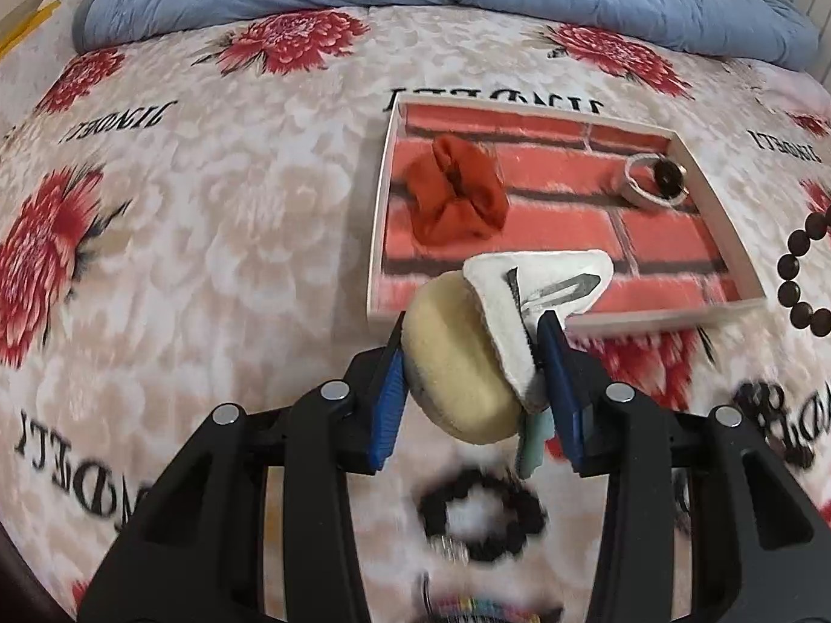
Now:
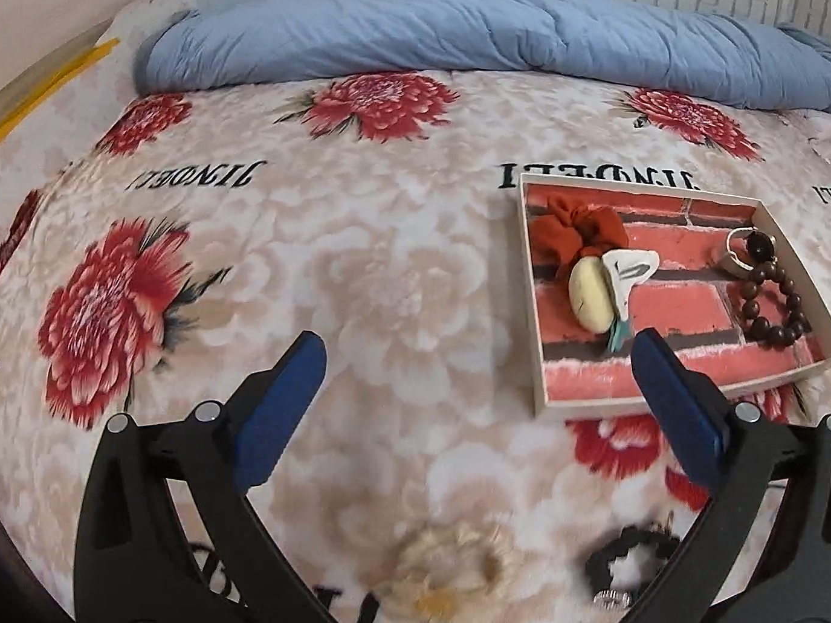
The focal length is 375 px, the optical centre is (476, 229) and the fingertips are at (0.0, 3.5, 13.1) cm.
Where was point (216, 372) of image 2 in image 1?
[109, 294]
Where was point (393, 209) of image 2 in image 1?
[279, 134]
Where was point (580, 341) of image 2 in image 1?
[433, 258]
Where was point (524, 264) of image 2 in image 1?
[382, 179]
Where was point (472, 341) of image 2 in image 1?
[324, 254]
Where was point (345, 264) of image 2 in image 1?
[223, 186]
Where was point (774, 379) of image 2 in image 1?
[674, 317]
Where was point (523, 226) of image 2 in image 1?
[389, 144]
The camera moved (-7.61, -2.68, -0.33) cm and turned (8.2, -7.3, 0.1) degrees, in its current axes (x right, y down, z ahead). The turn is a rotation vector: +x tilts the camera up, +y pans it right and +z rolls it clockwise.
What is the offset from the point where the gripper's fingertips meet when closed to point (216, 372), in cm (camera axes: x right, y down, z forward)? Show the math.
Match in image 1: (109, 294)
Lens distortion: too large to triangulate
Depth by eye: about 22.1 cm
Right of the camera: about -20.1 cm
Down from the camera: about 11.0 cm
From the fingertips = (right, down, depth) - fingertips = (-20.1, 11.0, 22.1) - (0.0, 3.5, 13.1) = (-20.1, 7.5, 9.0) cm
Between the fingers? no
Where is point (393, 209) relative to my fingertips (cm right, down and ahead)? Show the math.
Match in image 1: (279, 134)
Lens distortion: too large to triangulate
Depth by eye: about 37.3 cm
Right of the camera: about -8.4 cm
Down from the camera: about -2.1 cm
From the fingertips = (right, down, depth) - fingertips = (-8.4, -2.1, 37.3) - (0.0, 3.5, 13.1) = (-8.4, -5.6, 24.2) cm
Between the fingers? no
